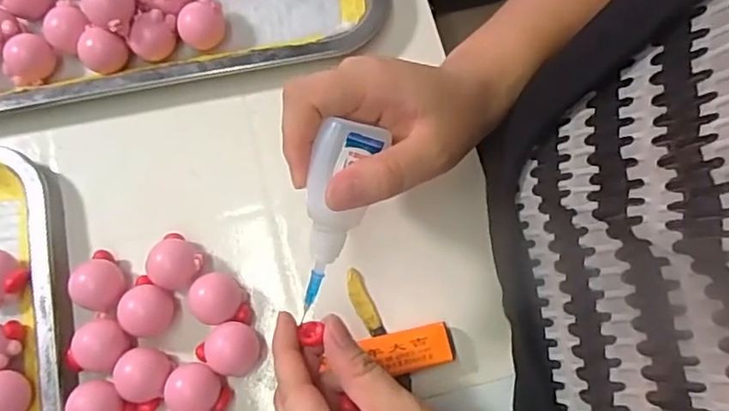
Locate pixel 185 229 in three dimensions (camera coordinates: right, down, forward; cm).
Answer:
(-11.3, 1.5, 37.5)

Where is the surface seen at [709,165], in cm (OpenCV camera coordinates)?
(11.9, -1.4, 20.8)

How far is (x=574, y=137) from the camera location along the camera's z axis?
0.854ft

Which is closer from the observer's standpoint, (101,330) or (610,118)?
(610,118)

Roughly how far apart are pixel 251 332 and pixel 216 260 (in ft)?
0.184

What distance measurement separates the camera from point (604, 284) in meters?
0.243

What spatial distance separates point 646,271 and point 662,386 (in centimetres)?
4.3

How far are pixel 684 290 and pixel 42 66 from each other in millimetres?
393

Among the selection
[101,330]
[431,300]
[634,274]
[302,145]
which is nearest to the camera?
[634,274]

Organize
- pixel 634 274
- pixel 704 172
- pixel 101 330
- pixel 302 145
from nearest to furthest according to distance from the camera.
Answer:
pixel 704 172 < pixel 634 274 < pixel 302 145 < pixel 101 330

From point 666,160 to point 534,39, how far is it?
133 mm

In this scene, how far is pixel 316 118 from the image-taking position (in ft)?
0.855

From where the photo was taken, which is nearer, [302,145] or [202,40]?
[302,145]

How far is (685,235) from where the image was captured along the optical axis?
206 millimetres

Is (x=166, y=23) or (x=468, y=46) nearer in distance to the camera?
(x=468, y=46)

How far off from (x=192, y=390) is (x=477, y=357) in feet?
0.533

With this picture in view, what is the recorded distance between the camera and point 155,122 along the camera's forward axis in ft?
1.301

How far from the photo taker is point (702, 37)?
22.1 centimetres

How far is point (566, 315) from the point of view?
25.8 cm

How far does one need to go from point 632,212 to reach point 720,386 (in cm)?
6.6

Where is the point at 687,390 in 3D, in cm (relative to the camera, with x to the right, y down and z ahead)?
(11.4, 6.5, 21.0)

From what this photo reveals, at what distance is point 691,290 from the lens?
0.212 m

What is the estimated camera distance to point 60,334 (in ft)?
1.120
